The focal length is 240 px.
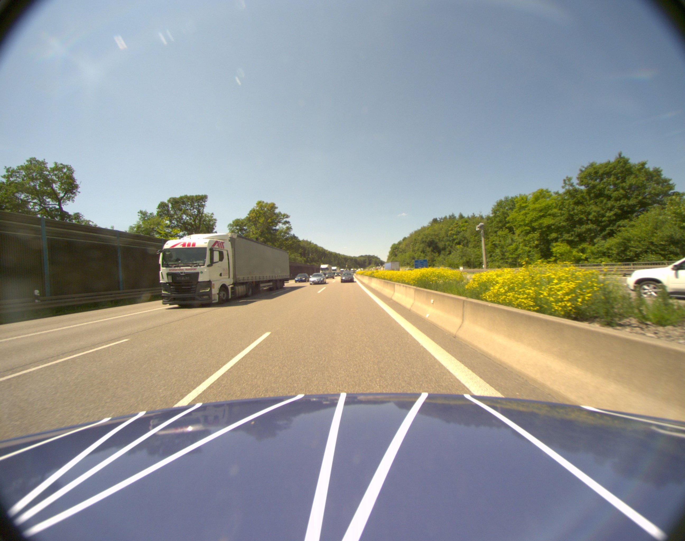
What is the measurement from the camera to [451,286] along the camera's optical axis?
7.65m

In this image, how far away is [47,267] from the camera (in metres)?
12.5

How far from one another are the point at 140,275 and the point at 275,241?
58.6 m

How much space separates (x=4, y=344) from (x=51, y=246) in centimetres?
905

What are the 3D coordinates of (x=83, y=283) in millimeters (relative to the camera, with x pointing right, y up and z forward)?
(-15208, -610, 14068)

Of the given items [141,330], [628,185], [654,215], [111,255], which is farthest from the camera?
[628,185]

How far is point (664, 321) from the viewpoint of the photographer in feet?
9.80

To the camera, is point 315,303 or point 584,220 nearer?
point 315,303

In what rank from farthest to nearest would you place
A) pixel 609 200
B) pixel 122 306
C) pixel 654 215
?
pixel 609 200
pixel 654 215
pixel 122 306

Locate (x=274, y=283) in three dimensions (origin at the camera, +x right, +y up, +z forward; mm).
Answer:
(-6306, -881, 21760)

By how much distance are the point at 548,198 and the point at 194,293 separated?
5970 cm

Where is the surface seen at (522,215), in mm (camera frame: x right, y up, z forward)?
(31993, 10343, 43132)

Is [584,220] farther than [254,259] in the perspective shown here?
Yes

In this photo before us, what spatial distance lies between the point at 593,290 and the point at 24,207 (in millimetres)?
66615

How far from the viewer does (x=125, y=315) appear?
11.1 m

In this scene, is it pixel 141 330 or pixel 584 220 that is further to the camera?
pixel 584 220

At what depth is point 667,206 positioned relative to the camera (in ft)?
60.2

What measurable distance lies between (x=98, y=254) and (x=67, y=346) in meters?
12.6

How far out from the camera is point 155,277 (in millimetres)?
19385

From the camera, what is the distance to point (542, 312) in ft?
11.6

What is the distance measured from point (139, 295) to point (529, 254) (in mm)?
51127

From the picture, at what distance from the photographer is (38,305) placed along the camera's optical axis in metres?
10.9

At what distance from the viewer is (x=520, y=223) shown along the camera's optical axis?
41918 mm
